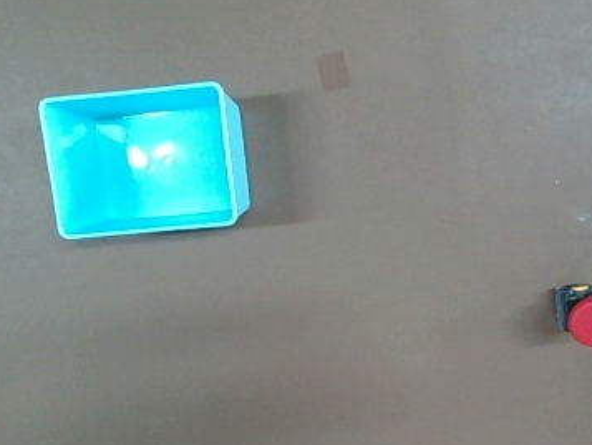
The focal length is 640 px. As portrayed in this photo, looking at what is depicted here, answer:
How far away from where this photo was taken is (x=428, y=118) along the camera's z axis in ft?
1.79

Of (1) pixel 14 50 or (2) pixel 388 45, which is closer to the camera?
(2) pixel 388 45

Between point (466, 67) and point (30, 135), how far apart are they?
1.267 ft

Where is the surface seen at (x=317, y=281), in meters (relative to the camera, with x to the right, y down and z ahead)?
(0.020, 0.053, 0.573)

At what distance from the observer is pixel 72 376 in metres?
0.62

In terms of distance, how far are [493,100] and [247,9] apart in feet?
0.72

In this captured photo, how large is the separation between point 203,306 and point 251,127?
16.5 cm

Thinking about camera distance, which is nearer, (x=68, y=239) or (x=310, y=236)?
(x=310, y=236)

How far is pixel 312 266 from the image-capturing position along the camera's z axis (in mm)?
573

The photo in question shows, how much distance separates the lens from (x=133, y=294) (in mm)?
605

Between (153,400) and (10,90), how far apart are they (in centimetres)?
30.3

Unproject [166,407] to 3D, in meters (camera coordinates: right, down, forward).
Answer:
(-0.119, 0.173, 0.607)

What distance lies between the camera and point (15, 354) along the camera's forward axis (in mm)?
630

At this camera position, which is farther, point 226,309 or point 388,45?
point 226,309

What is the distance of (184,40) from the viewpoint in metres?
0.58

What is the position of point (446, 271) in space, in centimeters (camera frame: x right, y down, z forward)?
(13.3, 4.3, 55.2)

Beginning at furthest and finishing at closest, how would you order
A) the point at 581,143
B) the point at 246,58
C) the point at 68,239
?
the point at 68,239, the point at 246,58, the point at 581,143

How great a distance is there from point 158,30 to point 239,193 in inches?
6.43

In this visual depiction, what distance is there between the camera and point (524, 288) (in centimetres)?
54.1

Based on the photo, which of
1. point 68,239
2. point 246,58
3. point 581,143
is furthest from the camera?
point 68,239

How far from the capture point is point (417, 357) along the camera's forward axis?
56.1 cm

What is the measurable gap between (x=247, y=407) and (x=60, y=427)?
7.21 inches

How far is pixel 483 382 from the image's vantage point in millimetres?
552
